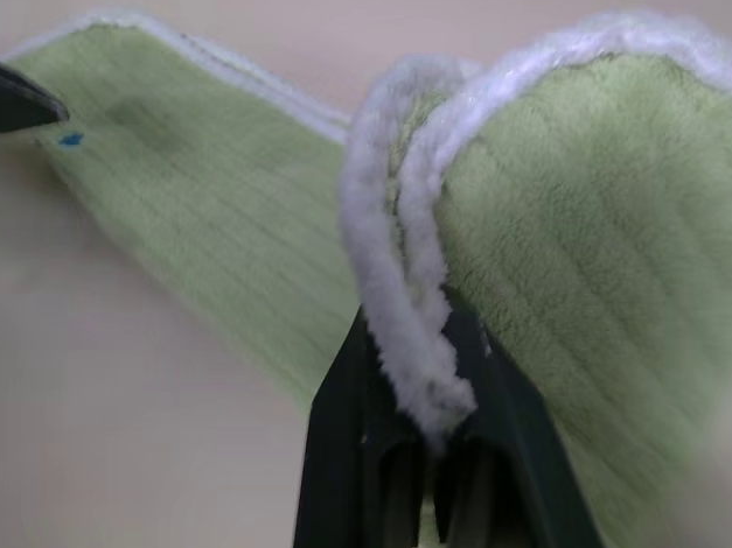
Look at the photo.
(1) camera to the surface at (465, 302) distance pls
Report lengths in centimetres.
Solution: 6.9 cm.
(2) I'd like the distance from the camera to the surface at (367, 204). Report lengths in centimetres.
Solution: 6.8 cm.
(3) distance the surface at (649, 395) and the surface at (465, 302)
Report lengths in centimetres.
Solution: 5.3 cm.
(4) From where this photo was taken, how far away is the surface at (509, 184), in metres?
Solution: 0.092 m.
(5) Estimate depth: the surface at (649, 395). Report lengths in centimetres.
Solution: 9.4 cm.
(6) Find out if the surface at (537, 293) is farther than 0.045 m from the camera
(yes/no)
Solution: Yes.
